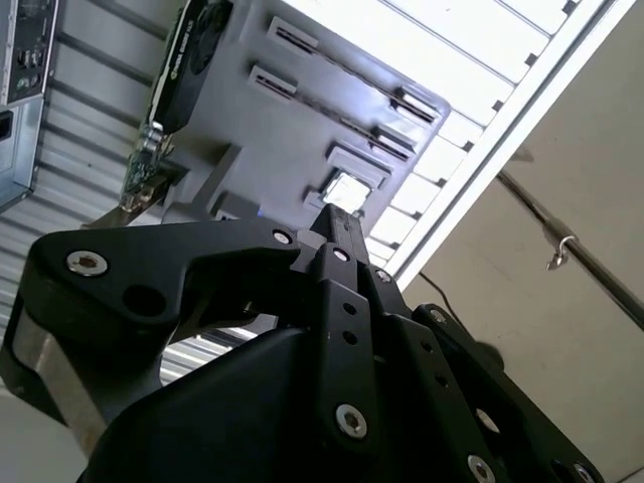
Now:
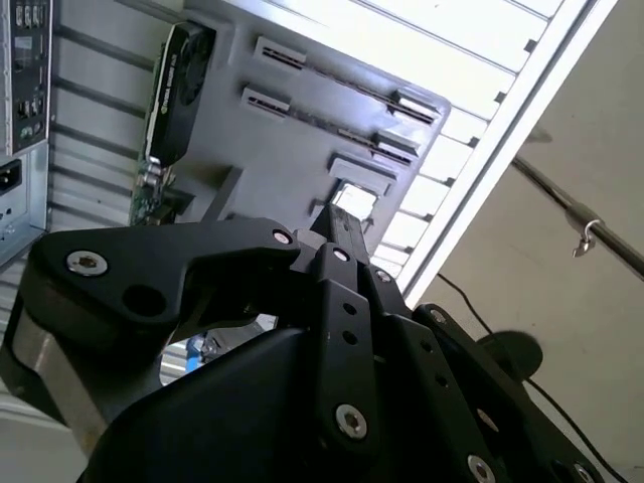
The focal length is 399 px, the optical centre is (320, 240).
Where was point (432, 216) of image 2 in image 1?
[420, 215]
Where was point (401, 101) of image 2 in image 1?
[405, 97]
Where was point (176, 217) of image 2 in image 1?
[170, 189]
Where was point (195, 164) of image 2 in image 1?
[194, 137]
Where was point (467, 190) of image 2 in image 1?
[456, 194]
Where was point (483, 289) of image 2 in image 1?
[454, 298]
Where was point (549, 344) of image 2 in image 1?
[511, 357]
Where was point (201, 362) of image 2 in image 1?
hidden
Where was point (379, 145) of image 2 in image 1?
[379, 138]
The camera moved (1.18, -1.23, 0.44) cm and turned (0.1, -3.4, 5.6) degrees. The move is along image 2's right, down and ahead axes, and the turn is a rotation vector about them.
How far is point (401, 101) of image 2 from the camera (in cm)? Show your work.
Same point in image 1: (405, 97)
Lens distortion: small
Without the rotation = (405, 97) rotated by (-0.1, 3.4, -5.6) degrees = (415, 87)
Parallax in x = 415 − 401 = 14 px
Pixels from centre = 415 − 320 = 95 px
Depth = (focal length × move right − pixels from centre × move ahead) / parallax = (399 × 1.18 − 95 × 0.44) / 14 = (470.82 − 41.8) / 14 = 429.02 / 14 = 30.6 cm
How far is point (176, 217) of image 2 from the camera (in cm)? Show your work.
Same point in image 1: (170, 189)
Lens distortion: small
Without the rotation = (170, 189) rotated by (-0.1, 3.4, -5.6) degrees = (192, 204)
Parallax in x = 192 − 176 = 16 px
Pixels from centre = 192 − 320 = -128 px
Depth = (focal length × move right − pixels from centre × move ahead) / parallax = (399 × 1.18 − (-128) × 0.44) / 16 = (470.82 − (-56.32)) / 16 = 527.14 / 16 = 32.9 cm
